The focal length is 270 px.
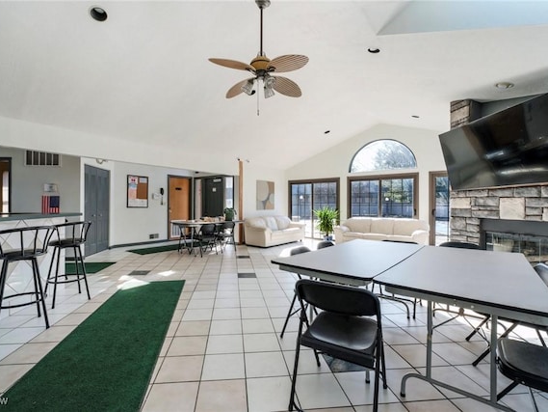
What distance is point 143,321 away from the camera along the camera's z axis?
2671 millimetres

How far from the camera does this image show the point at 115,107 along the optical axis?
395 cm

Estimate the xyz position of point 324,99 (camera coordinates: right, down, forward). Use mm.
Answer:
(950, -2041, 5160)

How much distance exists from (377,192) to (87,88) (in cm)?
687

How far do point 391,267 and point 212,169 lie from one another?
219 inches

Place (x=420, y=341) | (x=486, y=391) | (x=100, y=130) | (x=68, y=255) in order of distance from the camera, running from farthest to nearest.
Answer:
(x=68, y=255), (x=100, y=130), (x=420, y=341), (x=486, y=391)

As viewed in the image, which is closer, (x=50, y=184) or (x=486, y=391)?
(x=486, y=391)

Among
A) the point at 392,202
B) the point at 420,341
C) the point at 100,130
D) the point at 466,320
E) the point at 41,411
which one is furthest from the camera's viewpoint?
the point at 392,202

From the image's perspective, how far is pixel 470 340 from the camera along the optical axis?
2469 millimetres

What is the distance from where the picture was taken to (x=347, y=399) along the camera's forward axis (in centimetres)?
170

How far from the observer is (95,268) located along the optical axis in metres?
4.70

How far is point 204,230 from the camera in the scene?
20.0ft

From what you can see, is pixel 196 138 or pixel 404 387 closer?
pixel 404 387

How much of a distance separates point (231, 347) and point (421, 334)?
69.5 inches

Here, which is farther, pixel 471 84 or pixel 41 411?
pixel 471 84

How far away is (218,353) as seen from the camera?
2.16 m

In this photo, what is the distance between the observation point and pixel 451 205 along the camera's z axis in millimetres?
4597

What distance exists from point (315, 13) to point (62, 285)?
15.6 ft

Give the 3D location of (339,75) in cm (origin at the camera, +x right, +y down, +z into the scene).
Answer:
(102, -205, 424)

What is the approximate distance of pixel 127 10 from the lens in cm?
257

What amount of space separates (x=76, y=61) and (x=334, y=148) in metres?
6.65

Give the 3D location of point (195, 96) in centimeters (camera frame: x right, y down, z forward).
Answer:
(-125, -175, 417)

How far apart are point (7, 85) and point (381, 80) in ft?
16.5
